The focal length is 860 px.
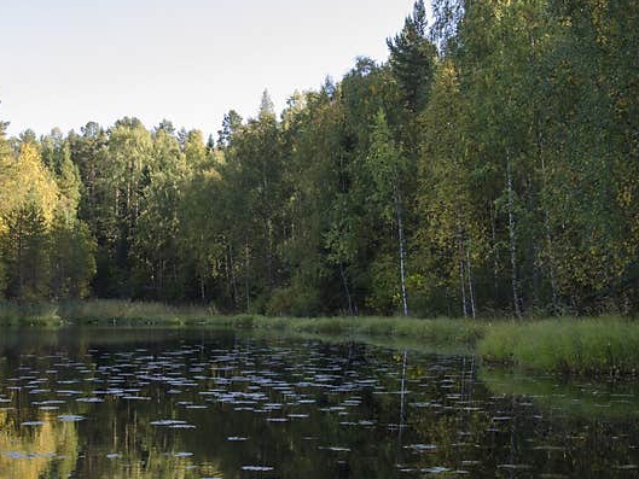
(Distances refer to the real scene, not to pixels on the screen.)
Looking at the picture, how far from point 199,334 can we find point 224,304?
83.6 ft

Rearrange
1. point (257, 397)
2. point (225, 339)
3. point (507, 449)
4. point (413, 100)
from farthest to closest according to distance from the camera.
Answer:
1. point (413, 100)
2. point (225, 339)
3. point (257, 397)
4. point (507, 449)

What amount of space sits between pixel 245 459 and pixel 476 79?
2467cm

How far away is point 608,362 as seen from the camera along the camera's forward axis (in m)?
19.1

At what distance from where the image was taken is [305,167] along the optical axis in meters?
53.4

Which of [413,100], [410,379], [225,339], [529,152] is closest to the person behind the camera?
[410,379]

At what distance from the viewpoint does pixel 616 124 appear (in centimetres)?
1933

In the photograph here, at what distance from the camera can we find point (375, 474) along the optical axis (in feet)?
29.2

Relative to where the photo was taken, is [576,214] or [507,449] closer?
[507,449]

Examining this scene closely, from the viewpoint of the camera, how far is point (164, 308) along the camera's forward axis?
64.2 meters

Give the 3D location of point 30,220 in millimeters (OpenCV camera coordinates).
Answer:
(-21232, -1430, 62394)

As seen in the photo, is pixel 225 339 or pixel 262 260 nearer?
pixel 225 339

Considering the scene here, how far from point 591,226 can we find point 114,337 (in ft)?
87.3

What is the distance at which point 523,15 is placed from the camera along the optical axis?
102 ft

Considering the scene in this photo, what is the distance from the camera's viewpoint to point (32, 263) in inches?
2443

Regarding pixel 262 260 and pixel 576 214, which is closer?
pixel 576 214

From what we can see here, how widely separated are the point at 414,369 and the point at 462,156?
13661mm

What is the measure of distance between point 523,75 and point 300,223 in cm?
3036

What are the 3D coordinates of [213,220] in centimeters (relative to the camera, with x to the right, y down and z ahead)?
(-824, -148, 6638)

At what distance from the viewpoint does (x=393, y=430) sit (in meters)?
12.0

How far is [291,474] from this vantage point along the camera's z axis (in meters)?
8.89

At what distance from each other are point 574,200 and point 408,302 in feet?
78.5

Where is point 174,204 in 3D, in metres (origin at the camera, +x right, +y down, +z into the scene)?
(-13.12, -3.16, 77.48)
